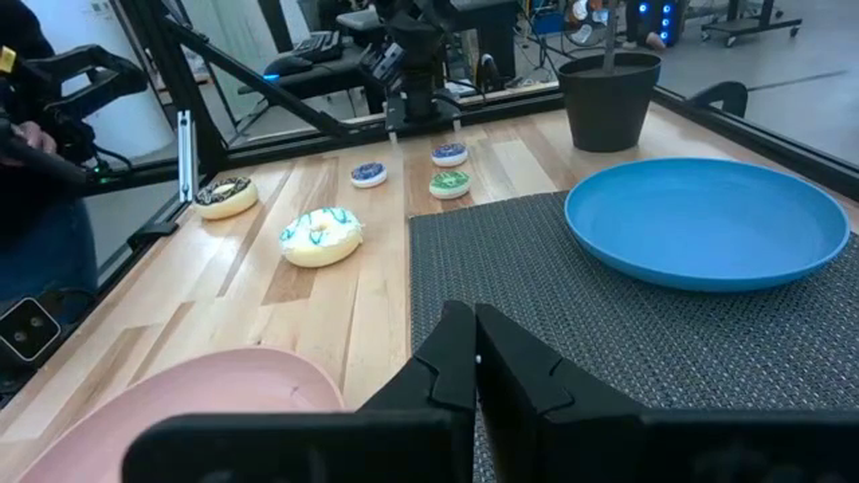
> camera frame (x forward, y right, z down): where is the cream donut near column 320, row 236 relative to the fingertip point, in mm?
(318, -117, -28)
